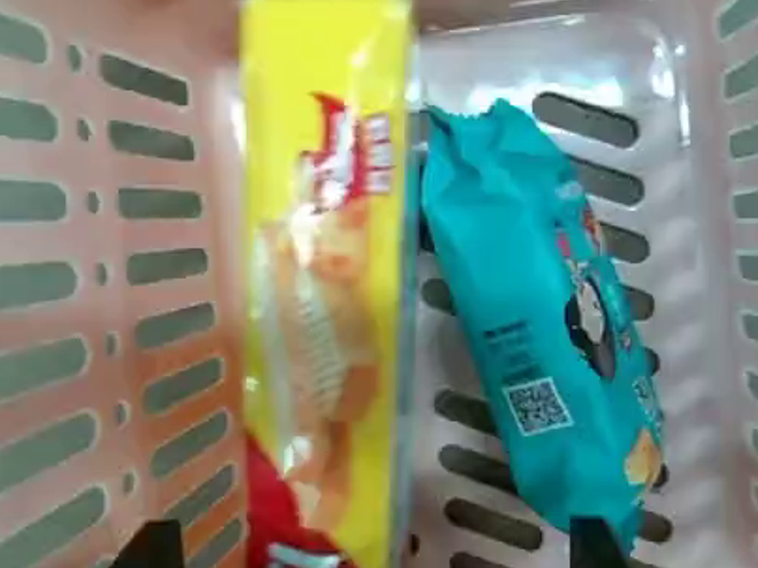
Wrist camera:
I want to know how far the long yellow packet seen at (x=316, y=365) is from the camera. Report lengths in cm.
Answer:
The distance from the camera to the long yellow packet seen at (x=316, y=365) is 14.1 cm.
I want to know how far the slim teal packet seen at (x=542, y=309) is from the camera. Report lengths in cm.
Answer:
The distance from the camera to the slim teal packet seen at (x=542, y=309) is 18.4 cm.
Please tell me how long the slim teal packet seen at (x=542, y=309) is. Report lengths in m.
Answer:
A ruler laid along the slim teal packet seen at (x=542, y=309) would read about 0.122 m.
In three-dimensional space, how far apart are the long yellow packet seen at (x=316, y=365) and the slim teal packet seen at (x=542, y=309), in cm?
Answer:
Taking depth into account, the long yellow packet seen at (x=316, y=365) and the slim teal packet seen at (x=542, y=309) are 6.7 cm apart.
